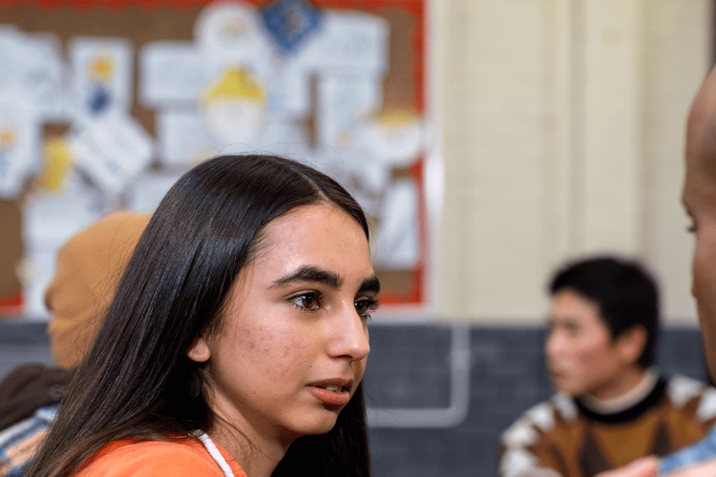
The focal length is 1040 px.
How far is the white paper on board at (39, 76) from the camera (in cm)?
430.1
